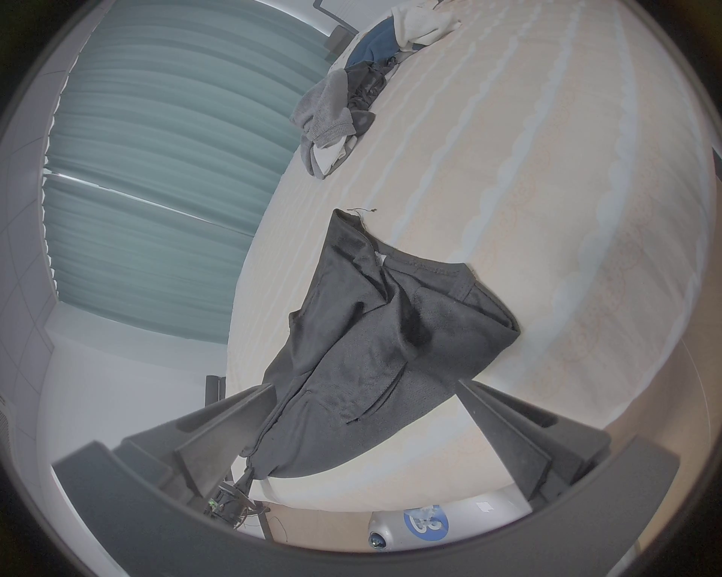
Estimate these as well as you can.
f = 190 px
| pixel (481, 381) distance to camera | 10.1 centimetres. |
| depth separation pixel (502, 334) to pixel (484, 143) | 3.4 centimetres. |
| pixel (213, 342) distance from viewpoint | 212.9 centimetres. |
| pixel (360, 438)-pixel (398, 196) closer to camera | Pixel (360, 438). |
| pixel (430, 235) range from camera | 15.9 centimetres. |
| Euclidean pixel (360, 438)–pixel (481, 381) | 12.1 centimetres. |
